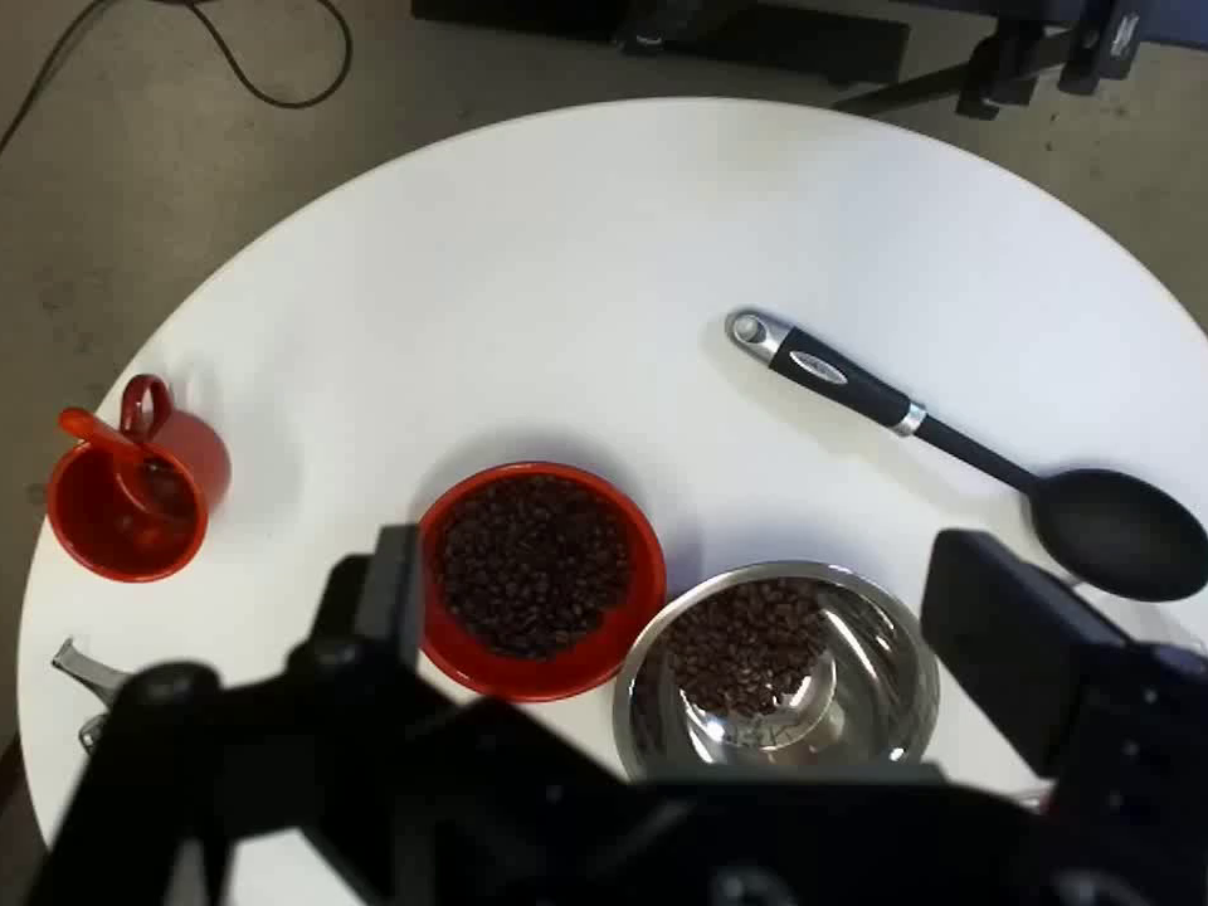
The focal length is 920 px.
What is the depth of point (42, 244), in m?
1.306
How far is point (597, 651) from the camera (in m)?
0.591
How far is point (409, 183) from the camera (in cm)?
55.0
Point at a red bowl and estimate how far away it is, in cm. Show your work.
Position in the image: (527, 676)
Edges: (540, 463), (546, 701)
Size in pixels = √((546 - 540)² + (701 - 463)²) = 238 px
Actual size ≈ 15.3 cm
Distance from the camera = focal length × actual size / size in pixels = 920 × 15.3 / 238 = 59.1 cm
